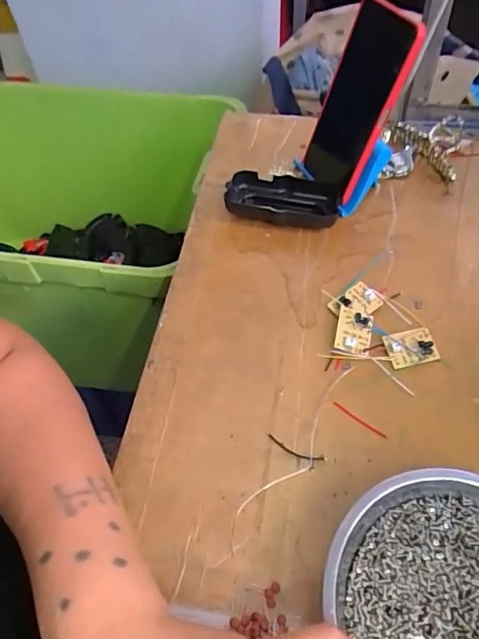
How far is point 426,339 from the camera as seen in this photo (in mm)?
374

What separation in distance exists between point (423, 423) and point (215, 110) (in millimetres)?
597

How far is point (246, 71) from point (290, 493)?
2.693 ft

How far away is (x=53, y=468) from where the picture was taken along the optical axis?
0.842 ft

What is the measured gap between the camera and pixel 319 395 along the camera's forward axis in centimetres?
35.5

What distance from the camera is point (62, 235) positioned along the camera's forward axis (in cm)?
94.9

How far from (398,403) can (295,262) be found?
16.1 centimetres

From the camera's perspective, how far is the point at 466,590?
252 mm

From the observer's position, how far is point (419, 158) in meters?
0.526

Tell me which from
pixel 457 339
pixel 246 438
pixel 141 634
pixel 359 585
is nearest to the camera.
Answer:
pixel 141 634

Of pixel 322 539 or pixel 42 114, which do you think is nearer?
pixel 322 539

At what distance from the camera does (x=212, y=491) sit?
1.041 feet

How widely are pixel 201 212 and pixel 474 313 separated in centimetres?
27.4

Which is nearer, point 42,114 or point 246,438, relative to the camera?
point 246,438

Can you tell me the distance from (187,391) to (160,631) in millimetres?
176

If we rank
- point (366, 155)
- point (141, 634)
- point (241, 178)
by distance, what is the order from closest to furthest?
point (141, 634) → point (366, 155) → point (241, 178)

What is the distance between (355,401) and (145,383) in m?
0.162

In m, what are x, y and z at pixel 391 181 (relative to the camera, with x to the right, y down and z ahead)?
(0.165, -0.149, 0.506)

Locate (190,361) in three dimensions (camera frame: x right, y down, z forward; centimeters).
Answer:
(-3.8, 3.4, 37.9)

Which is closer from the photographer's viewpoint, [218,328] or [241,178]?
[218,328]

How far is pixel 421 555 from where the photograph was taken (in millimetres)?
265

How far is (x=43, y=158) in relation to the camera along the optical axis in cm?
92.8

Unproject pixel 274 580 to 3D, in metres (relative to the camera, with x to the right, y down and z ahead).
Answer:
(0.021, 0.158, 0.284)
